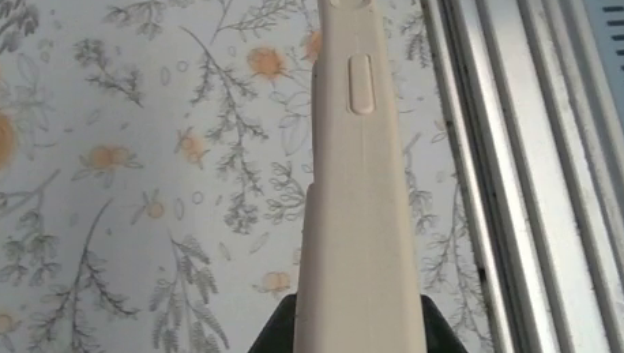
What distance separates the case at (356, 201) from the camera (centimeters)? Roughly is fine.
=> 8
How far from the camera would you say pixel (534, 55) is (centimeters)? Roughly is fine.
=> 37
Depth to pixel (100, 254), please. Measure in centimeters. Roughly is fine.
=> 32
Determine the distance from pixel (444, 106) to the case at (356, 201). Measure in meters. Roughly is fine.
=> 0.29
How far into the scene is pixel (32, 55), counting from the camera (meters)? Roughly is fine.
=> 0.34
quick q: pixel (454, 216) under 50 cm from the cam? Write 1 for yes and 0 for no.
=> 1
